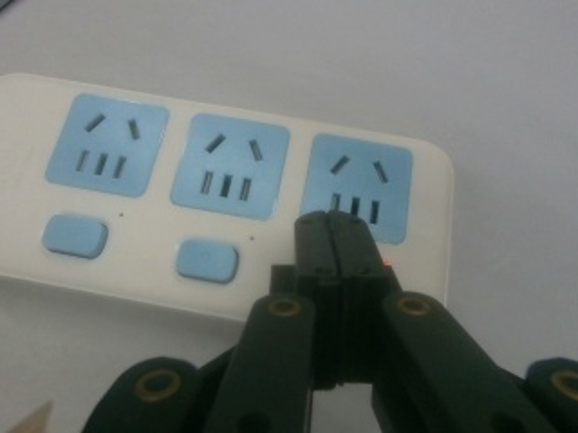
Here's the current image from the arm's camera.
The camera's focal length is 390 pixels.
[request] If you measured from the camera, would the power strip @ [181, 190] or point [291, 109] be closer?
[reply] The power strip @ [181, 190]
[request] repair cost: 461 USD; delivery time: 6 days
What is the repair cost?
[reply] 461 USD
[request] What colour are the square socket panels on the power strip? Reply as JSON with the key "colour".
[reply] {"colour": "light blue"}
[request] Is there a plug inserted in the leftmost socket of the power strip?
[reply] No, it's empty.
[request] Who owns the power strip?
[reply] I can't tell who owns the power strip from the photo.
